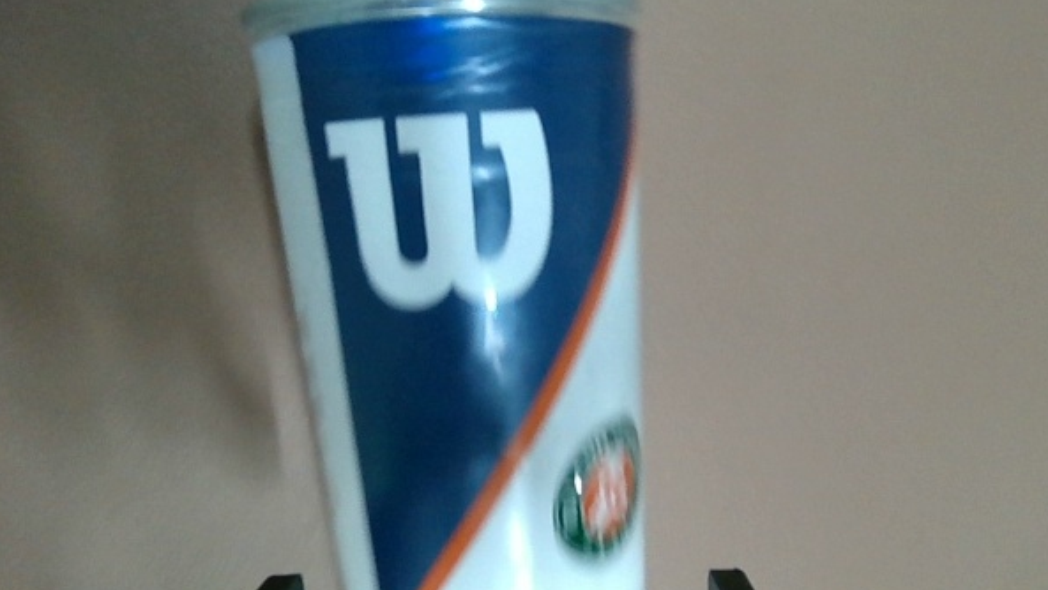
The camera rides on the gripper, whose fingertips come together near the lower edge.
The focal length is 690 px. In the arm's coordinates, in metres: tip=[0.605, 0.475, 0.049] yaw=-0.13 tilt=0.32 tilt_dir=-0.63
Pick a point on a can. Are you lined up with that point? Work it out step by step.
Can: pixel (449, 128)
Where the gripper would land: (508, 583)
Offset right in the picture ≈ -0.010 m
Offset up in the picture ≈ 0.105 m
Picture right, in the arm's axes = (cos(yaw), sin(yaw)) = (cos(-0.13), sin(-0.13)) = (0.992, -0.130)
Picture up, in the arm's axes = (-sin(yaw), cos(yaw)) = (0.130, 0.992)
Move = offset right × picture right + offset up × picture up = -0.010 × (0.992, -0.130) + 0.105 × (0.130, 0.992) = (0.004, 0.105) m
Target = tip + move = (0.605, 0.475) + (0.004, 0.105) = (0.609, 0.580) m
Length of the move = √(0.004² + 0.105²) = 0.105 m
Lined up (within 0.02 m)? 0.105 ≥ 0.02, so no
